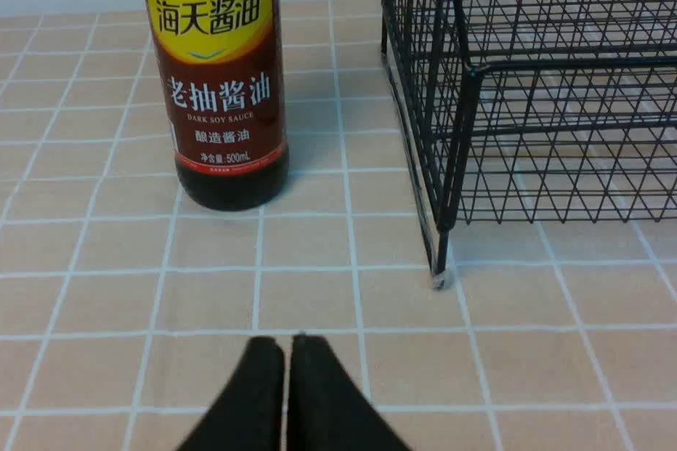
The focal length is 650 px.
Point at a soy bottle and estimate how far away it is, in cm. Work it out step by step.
Position in the image: (230, 83)
Edges: (161, 83), (282, 76)
Size in the image = √((282 − 161)² + (83 − 76)²) = 121 px
Actual size ≈ 6.1 cm
Distance from the camera = focal length × actual size ÷ size in the image = 650 × 6.1 ÷ 121 = 32.8 cm
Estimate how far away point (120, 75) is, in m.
0.49
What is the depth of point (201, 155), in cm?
34.5
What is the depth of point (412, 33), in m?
0.37
